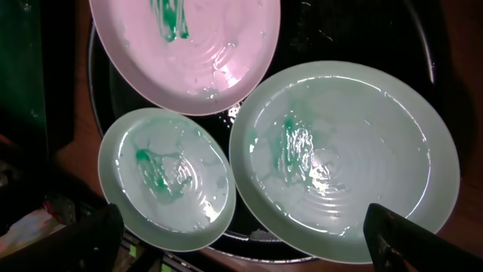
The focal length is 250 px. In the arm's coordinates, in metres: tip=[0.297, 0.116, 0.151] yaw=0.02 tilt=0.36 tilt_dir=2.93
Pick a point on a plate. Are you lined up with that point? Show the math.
Plate: pixel (343, 146)
Spot straight below the gripper: (295, 120)
Gap right in the image ≈ 0.044 m
Gap up in the image ≈ -0.019 m
Image right, in the arm's axes = (cos(yaw), sin(yaw)) = (cos(0.02), sin(0.02)) = (1.000, 0.020)
Image up, in the arm's axes = (-sin(yaw), cos(yaw)) = (-0.020, 1.000)
Move = gap right · image right + gap up · image up = 0.044 · (1.000, 0.020) + (-0.019) · (-0.020, 1.000) = (0.044, -0.018) m
Goal = tip + move = (0.297, 0.116) + (0.044, -0.018) = (0.341, 0.098) m
Distance to move = √(0.044² + (-0.018)²) = 0.048 m
Lined up (within 0.02 m)? 0.048 ≥ 0.02, so no
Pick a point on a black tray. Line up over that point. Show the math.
Black tray: pixel (379, 34)
Spot straight below the gripper: (295, 120)
Gap right in the image ≈ 0.059 m
Gap up in the image ≈ 0.075 m
Image right, in the arm's axes = (cos(yaw), sin(yaw)) = (cos(0.02), sin(0.02)) = (1.000, 0.020)
Image up, in the arm's axes = (-sin(yaw), cos(yaw)) = (-0.020, 1.000)
Move = gap right · image right + gap up · image up = 0.059 · (1.000, 0.020) + 0.075 · (-0.020, 1.000) = (0.057, 0.076) m
Goal = tip + move = (0.297, 0.116) + (0.057, 0.076) = (0.354, 0.192) m
Distance to move = √(0.057² + 0.076²) = 0.095 m
Lined up already (within 0.02 m)? 0.095 ≥ 0.02, so no
